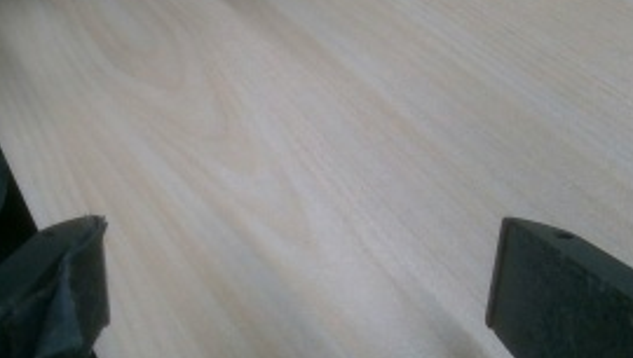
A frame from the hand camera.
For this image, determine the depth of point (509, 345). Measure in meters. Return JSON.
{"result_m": 0.105}
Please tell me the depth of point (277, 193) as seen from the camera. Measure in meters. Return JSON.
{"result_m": 0.146}
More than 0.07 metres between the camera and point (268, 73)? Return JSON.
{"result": true}
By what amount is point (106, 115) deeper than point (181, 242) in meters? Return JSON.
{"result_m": 0.029}
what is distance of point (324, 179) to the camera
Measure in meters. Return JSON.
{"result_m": 0.148}
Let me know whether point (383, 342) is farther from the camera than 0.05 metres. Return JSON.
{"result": true}
